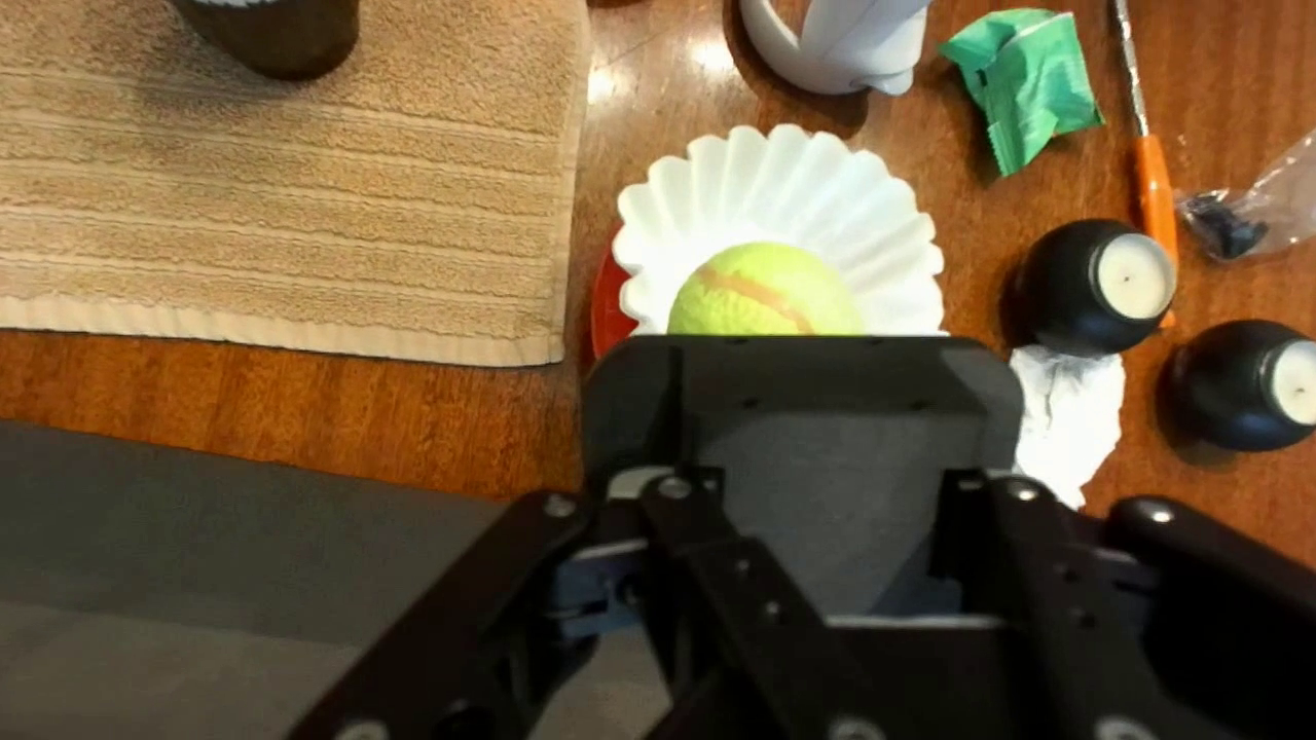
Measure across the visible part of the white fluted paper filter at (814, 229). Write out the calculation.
Physical span ≈ 12.6 cm
Endpoints: (621, 228), (934, 230)
Span in pixels = sqrt((934 - 621)^2 + (230 - 228)^2) = 313 px
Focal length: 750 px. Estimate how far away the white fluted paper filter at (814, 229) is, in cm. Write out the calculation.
Depth = focal length * physical span / span in pixels = 750 * 12.6 / 313 = 30.2 cm
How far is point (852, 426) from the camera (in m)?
0.13
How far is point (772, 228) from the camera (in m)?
0.30
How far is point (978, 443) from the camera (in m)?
0.14
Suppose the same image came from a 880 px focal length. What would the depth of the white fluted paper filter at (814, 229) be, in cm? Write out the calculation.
Depth = focal length * physical span / span in pixels = 880 * 12.6 / 313 = 35.4 cm
